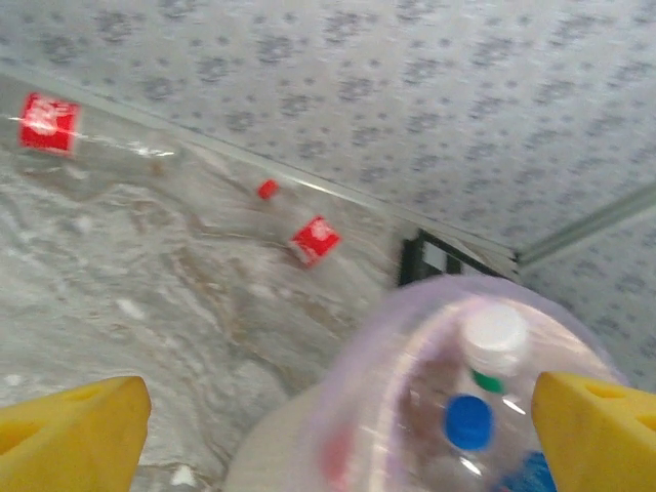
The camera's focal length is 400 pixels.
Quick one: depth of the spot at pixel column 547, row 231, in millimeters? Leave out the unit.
822
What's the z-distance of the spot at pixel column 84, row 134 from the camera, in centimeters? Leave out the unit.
49.4
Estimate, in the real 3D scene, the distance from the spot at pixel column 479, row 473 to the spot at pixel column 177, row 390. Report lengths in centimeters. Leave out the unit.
30.5
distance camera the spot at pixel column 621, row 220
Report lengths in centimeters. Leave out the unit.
72.4
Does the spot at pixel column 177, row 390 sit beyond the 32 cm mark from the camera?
Yep
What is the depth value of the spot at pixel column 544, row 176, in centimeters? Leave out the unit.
67.9
